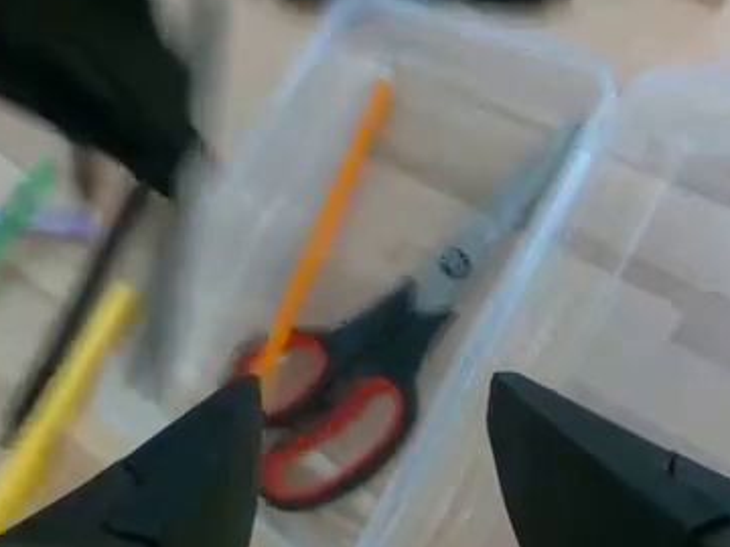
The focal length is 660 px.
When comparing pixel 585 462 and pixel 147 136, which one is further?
pixel 147 136

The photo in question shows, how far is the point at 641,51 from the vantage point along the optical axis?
0.285 meters

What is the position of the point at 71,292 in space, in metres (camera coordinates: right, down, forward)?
(-0.141, 0.009, 0.309)

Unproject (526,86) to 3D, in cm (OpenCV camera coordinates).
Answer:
(6.9, -8.1, 29.2)

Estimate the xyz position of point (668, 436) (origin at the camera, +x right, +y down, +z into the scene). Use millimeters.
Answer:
(106, 58, 235)

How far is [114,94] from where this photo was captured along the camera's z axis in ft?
0.556

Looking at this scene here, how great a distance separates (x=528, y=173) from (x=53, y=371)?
23.0 centimetres

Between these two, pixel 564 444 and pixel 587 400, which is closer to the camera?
pixel 564 444

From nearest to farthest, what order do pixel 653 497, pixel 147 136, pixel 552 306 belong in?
pixel 653 497 < pixel 147 136 < pixel 552 306

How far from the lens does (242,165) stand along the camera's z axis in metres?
0.313

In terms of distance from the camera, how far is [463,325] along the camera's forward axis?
261 millimetres

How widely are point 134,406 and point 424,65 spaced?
0.202 m

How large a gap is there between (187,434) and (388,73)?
25.8 centimetres

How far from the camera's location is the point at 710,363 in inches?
9.44

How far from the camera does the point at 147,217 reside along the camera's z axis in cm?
31.6

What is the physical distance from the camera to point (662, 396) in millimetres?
240

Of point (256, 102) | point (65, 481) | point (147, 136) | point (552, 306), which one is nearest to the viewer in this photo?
point (147, 136)

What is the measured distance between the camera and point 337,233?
11.40 inches

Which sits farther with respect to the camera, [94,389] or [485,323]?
[94,389]

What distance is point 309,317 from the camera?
0.918 ft

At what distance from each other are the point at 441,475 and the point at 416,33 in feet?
0.655

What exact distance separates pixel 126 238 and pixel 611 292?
0.219 meters

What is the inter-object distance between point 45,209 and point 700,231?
30.0cm
